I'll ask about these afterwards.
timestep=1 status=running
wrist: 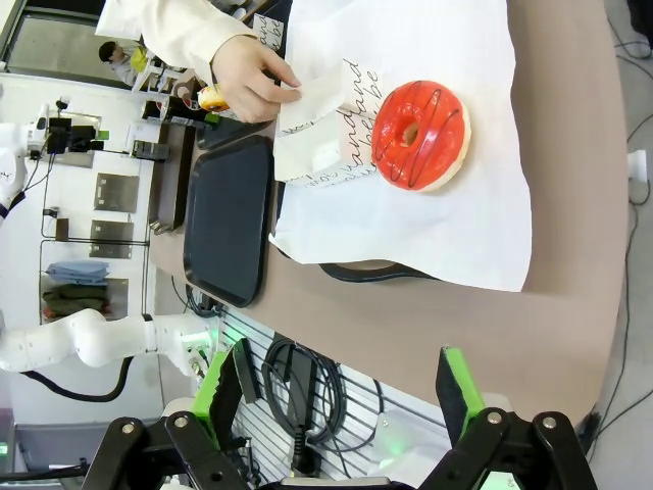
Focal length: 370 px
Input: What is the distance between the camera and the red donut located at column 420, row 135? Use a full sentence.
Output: From the lens, the red donut located at column 420, row 135 is about 10.7 inches away.
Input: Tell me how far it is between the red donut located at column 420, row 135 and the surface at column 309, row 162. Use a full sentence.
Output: Taking depth into account, the red donut located at column 420, row 135 and the surface at column 309, row 162 are 5.2 inches apart.
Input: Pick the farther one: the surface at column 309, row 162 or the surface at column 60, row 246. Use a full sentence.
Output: Given the surface at column 309, row 162 and the surface at column 60, row 246, the farther one from the lens is the surface at column 60, row 246.
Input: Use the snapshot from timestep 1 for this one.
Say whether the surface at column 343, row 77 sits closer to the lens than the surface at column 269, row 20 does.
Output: yes
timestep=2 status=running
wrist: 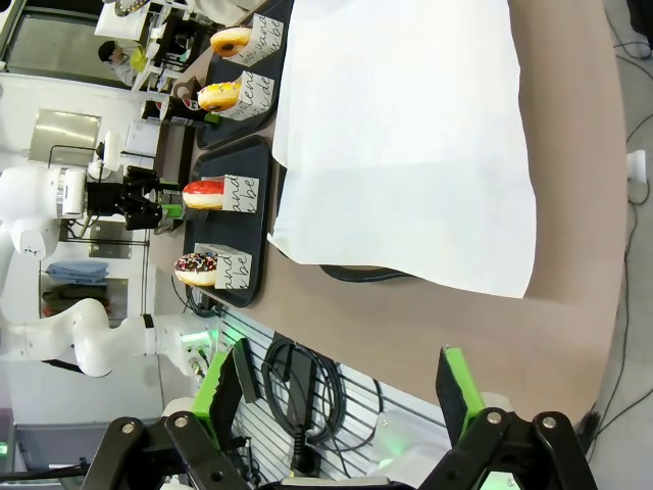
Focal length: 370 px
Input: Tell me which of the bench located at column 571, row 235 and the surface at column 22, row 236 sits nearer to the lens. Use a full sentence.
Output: Looking at the bench located at column 571, row 235 and the surface at column 22, row 236, the camera sits closer to the bench located at column 571, row 235.
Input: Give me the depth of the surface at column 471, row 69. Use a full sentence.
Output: The camera's distance to the surface at column 471, row 69 comes out to 10.1 inches.
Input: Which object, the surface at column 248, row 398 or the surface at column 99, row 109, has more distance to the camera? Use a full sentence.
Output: Given the surface at column 248, row 398 and the surface at column 99, row 109, the farther one from the lens is the surface at column 99, row 109.
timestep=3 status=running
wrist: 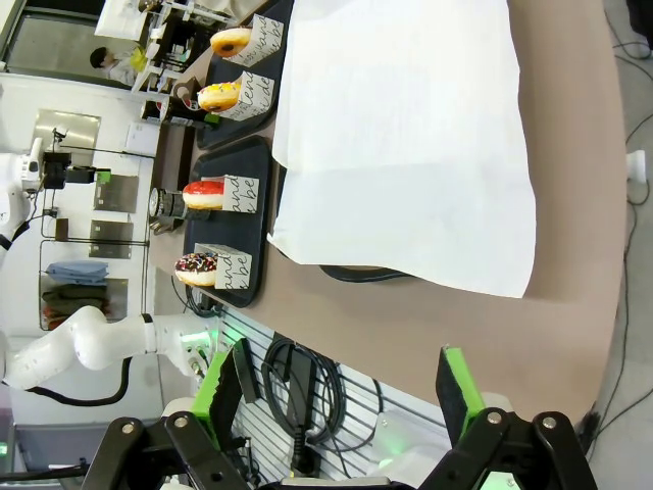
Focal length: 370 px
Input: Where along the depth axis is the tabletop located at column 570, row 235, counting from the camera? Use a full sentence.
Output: The distance from the camera to the tabletop located at column 570, row 235 is 8.7 inches.
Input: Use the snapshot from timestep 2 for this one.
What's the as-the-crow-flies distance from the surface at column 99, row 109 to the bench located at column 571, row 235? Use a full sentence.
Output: The actual distance between the surface at column 99, row 109 and the bench located at column 571, row 235 is close to 172.1 inches.
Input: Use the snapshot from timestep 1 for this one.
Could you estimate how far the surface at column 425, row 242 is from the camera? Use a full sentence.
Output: From the lens, the surface at column 425, row 242 is about 11.6 inches away.
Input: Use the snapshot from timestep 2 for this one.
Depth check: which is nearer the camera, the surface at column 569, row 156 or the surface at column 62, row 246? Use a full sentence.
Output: When the surface at column 569, row 156 and the surface at column 62, row 246 are compared by distance to the camera, the closer is the surface at column 569, row 156.
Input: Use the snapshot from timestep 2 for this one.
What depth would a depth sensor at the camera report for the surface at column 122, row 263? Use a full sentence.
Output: The distance between the lens and the surface at column 122, row 263 is 146.8 inches.
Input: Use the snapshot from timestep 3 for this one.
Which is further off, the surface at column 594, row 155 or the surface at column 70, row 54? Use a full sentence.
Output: Comparing the surface at column 70, row 54 and the surface at column 594, row 155, the more distant object is the surface at column 70, row 54.
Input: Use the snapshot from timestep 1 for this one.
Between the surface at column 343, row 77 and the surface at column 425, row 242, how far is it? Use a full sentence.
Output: Measured point to point, the surface at column 425, row 242 and the surface at column 343, row 77 are 6.7 inches apart.
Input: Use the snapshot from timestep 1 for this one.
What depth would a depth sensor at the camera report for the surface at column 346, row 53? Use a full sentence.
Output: From the lens, the surface at column 346, row 53 is about 14.2 inches away.
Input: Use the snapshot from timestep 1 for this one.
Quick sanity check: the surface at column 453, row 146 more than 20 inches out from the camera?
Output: no
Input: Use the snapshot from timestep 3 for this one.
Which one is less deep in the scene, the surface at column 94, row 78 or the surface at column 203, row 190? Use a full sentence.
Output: Comparing the surface at column 94, row 78 and the surface at column 203, row 190, the smaller distance from the camera belongs to the surface at column 203, row 190.
